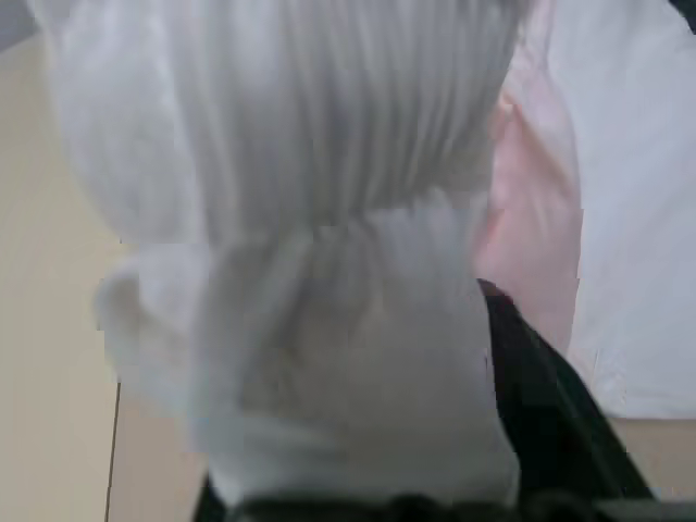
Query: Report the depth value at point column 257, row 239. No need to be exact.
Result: 3 inches
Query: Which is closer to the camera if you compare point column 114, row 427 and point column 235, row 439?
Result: Point column 235, row 439
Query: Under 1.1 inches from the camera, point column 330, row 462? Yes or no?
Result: No
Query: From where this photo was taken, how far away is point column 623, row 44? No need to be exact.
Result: 10 inches
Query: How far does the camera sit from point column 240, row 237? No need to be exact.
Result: 3 inches
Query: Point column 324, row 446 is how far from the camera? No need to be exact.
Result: 3 inches
